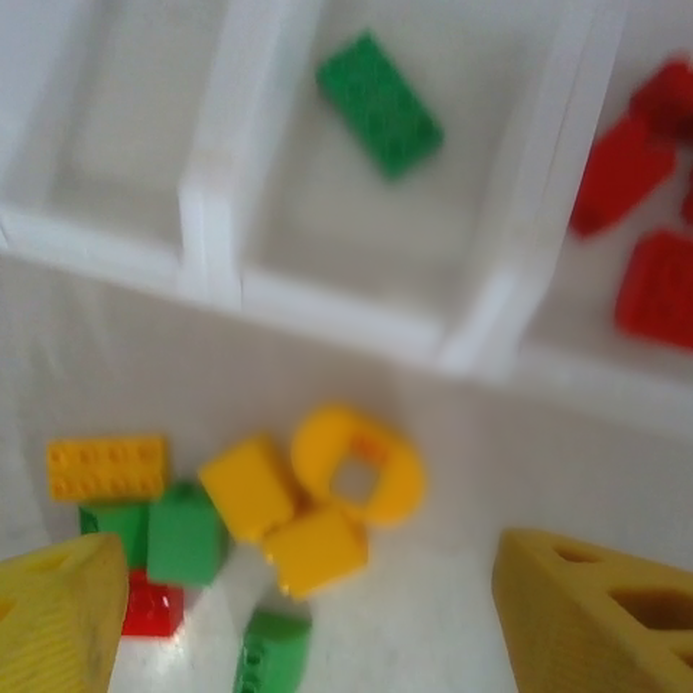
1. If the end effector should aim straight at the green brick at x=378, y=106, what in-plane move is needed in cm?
right 3.4 cm; up 5.8 cm
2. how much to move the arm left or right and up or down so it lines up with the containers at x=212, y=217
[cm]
left 3.6 cm; up 2.0 cm
